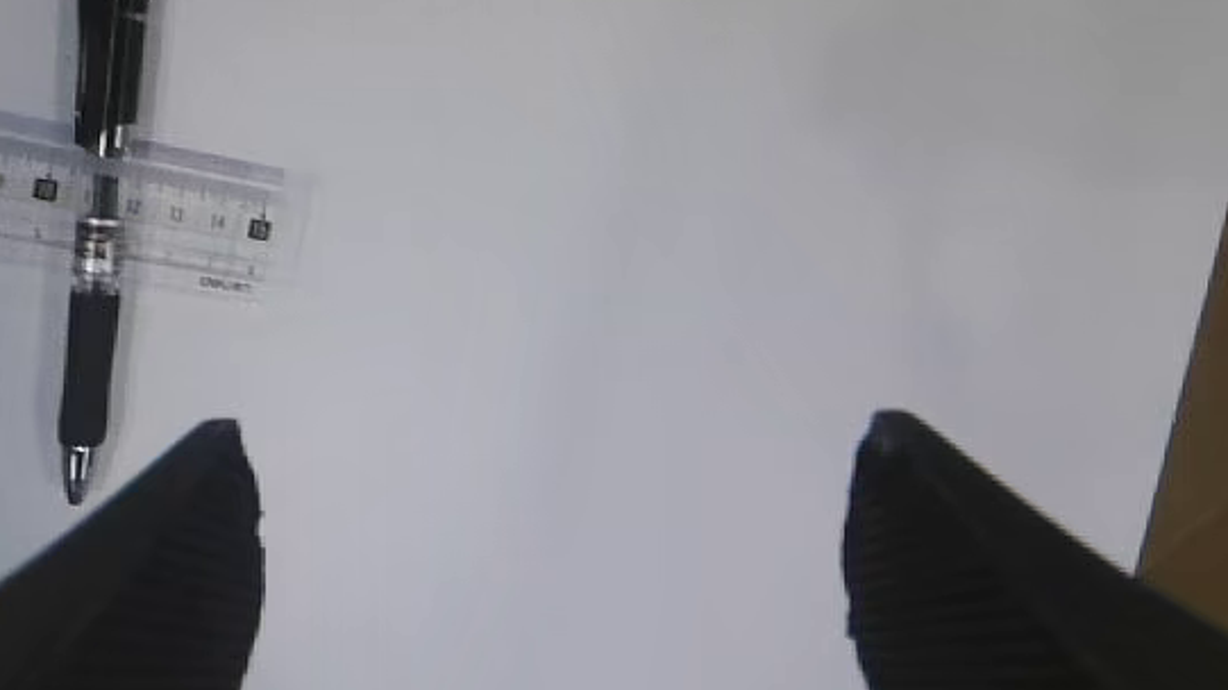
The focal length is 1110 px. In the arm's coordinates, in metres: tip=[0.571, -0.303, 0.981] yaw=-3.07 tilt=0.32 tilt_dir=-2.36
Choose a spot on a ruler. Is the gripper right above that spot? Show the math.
Ruler: pixel (55, 191)
Spot straight below the gripper: (362, 162)
Offset right in the image ≈ -0.074 m
Offset up in the image ≈ -0.003 m
Image right, in the arm's axes = (cos(yaw), sin(yaw)) = (cos(-3.07), sin(-3.07)) = (-0.997, -0.072)
Image up, in the arm's axes = (-sin(yaw), cos(yaw)) = (0.072, -0.997)
Move = offset right * image right + offset up * image up = -0.074 * (-0.997, -0.072) + (-0.003) * (0.072, -0.997) = (0.074, 0.008) m
Goal = tip + move = (0.571, -0.303) + (0.074, 0.008) = (0.645, -0.295) m
Distance to move = sqrt(0.074^2 + 0.008^2) = 0.074 m
Lined up (within 0.02 m)? 0.074 >= 0.02, so no
